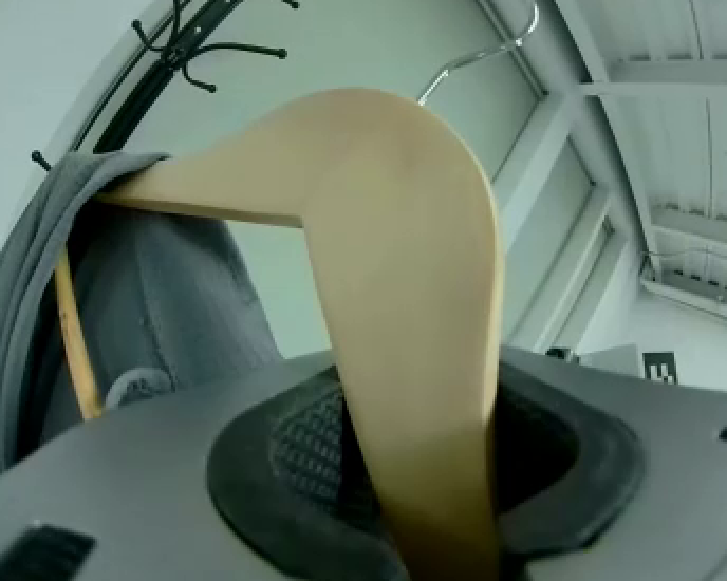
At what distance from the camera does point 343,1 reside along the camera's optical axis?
33.00 inches

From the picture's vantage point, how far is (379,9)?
0.90 m

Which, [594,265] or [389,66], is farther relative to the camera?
[594,265]

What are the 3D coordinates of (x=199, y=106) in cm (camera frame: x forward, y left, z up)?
(85.2, 53.9, 53.7)

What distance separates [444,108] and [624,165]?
1.68m

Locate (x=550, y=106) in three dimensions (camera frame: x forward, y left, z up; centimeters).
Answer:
(134.9, -102.4, 96.8)

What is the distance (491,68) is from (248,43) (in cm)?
113.6

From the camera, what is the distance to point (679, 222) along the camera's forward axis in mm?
1885

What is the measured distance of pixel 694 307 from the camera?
257.5 cm

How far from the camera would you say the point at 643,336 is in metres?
2.95

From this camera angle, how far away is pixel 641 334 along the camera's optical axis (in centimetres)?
296.7

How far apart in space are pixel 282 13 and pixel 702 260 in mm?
3965

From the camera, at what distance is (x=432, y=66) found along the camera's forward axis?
3.597ft

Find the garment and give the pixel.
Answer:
(142, 294)

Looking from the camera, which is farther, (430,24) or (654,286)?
(654,286)

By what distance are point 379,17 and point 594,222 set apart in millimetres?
2010

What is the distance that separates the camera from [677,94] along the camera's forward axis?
2.962 feet

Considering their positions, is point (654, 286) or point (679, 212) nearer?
point (679, 212)
